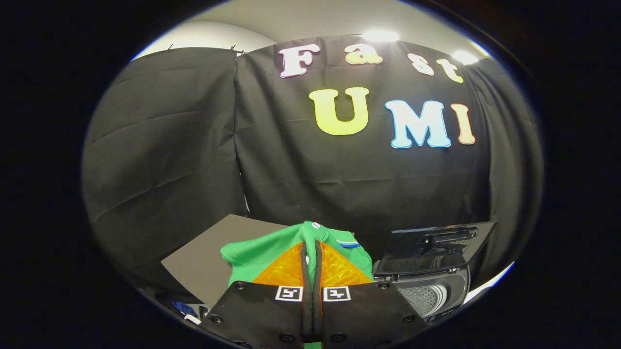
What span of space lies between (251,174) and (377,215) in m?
0.801

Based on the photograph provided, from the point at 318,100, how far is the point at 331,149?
0.336 metres

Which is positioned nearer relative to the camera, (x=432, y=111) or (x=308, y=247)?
(x=308, y=247)

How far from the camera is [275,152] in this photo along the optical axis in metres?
0.886

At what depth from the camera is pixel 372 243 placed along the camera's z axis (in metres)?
0.937

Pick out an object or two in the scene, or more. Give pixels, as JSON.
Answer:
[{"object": "open washing machine", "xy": [427, 291]}, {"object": "green garment", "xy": [252, 257]}]

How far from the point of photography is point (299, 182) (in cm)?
94.0

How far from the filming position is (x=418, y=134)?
27.31 inches

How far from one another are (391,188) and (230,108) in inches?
42.11

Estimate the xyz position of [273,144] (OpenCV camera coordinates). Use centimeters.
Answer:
(-24.0, -24.5, 87.2)

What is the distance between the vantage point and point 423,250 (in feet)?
0.976

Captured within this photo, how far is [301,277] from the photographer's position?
0.081 metres

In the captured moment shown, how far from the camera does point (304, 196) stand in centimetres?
96.4

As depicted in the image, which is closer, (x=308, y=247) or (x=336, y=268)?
(x=336, y=268)

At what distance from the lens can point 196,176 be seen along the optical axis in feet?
2.051

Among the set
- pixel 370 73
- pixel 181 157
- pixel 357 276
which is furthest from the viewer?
pixel 370 73

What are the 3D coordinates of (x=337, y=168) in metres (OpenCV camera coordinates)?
(0.127, -0.082, 0.874)

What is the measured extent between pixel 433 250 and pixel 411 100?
843 mm
